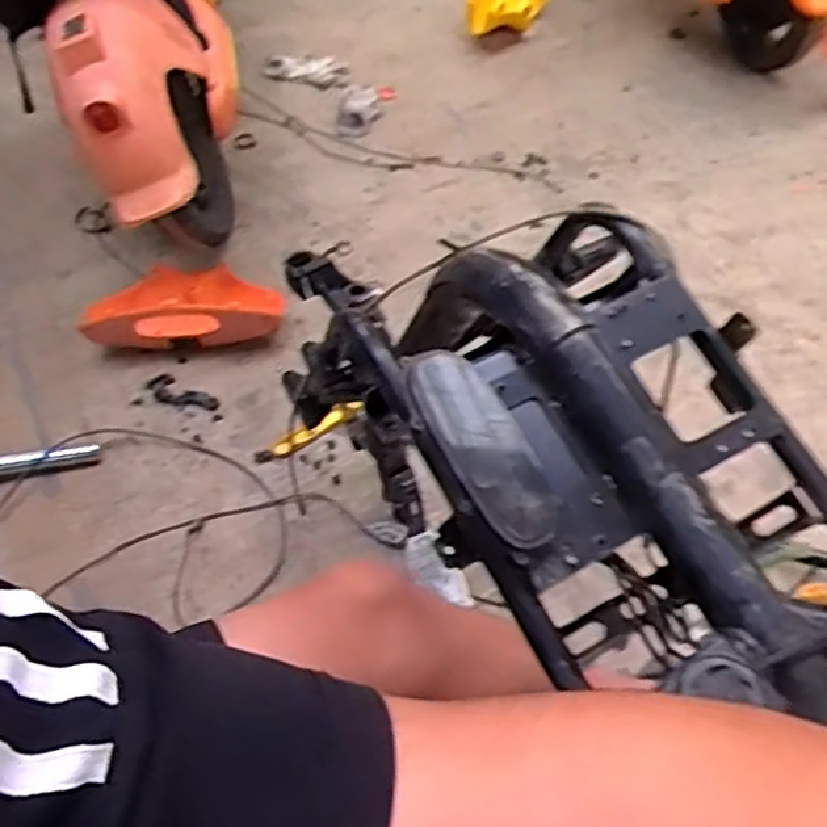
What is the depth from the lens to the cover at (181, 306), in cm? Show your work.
Edge pixels: (84, 311), (285, 303)
True span parallel to the image plane ≈ 30.3 cm
Span in the image = sqrt((285 - 84)^2 + (311 - 303)^2) = 201 px
Focal length ≈ 830 px
Depth = focal length * true span / span in the image = 830 * 30.3 / 201 = 125.1 cm
